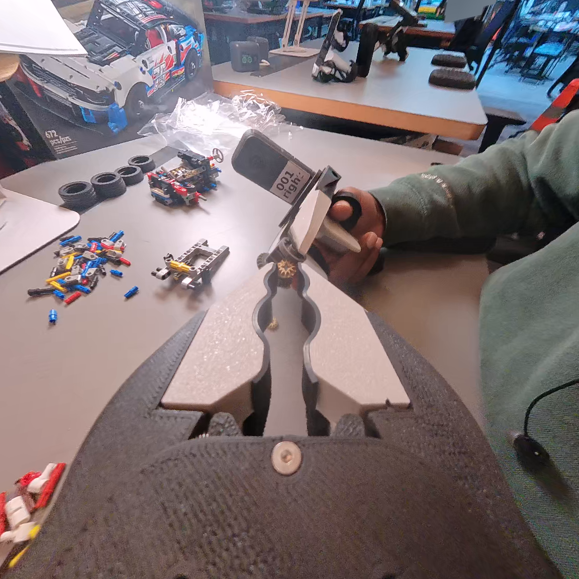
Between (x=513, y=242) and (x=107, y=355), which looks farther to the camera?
(x=513, y=242)

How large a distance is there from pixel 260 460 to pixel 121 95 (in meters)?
0.682

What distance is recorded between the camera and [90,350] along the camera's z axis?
23.4 cm

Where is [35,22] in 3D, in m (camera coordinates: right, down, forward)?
(-0.327, -0.344, 0.313)

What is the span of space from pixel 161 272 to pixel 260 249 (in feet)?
0.407

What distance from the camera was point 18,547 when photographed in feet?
0.487

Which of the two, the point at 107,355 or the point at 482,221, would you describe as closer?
the point at 107,355

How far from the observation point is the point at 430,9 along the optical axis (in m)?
3.329

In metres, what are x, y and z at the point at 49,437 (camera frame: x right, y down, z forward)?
(-0.184, 0.112, 0.188)

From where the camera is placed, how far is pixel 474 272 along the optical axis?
1.068 feet

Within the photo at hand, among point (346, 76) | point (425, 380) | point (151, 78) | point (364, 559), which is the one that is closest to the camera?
point (364, 559)

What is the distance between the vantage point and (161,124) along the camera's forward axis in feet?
1.695

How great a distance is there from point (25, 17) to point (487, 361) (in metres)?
0.661

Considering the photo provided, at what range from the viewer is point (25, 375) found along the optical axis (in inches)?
8.50

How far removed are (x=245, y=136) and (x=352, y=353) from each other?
0.808 feet

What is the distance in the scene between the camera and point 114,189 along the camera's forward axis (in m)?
0.389

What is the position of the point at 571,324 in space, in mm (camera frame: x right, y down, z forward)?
(206, 25, 183)

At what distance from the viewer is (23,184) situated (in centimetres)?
40.4

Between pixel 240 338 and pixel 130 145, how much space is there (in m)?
0.634

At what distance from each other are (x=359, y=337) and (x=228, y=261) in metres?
0.260

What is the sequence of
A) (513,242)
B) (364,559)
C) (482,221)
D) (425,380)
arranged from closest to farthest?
1. (364,559)
2. (425,380)
3. (482,221)
4. (513,242)

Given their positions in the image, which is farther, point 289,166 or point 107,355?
point 289,166

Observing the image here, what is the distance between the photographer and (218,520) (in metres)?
0.042
